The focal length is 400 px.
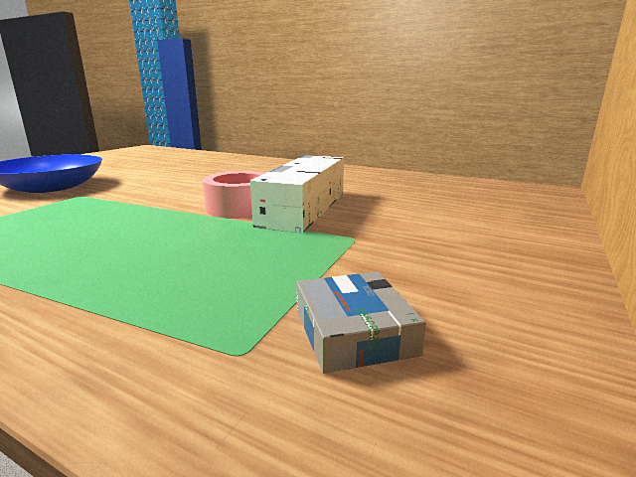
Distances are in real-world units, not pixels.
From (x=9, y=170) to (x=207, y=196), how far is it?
462 mm

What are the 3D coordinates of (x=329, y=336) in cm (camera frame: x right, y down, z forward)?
(0.7, 6.3, 25.7)

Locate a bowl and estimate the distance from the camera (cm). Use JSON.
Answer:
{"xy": [48, 178], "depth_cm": 67.1}

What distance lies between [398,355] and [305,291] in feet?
0.279

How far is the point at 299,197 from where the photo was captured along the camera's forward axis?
19.70 inches

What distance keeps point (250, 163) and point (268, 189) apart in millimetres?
506

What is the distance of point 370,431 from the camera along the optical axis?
0.727 feet

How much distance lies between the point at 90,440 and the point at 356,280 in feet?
0.679

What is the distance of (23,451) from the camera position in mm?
219

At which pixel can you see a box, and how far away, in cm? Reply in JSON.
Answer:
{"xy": [296, 193], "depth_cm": 50.0}

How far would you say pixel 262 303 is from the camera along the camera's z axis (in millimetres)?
350

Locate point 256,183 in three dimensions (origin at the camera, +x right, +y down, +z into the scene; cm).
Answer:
(-7.9, -7.1, 51.2)

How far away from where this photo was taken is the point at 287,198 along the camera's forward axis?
1.660ft

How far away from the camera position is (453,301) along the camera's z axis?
0.356 metres

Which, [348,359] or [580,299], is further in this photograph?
[580,299]

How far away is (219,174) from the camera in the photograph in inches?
24.99

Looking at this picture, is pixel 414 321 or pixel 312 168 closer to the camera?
pixel 414 321

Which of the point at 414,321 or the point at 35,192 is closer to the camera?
the point at 414,321

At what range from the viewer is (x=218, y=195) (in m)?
0.569
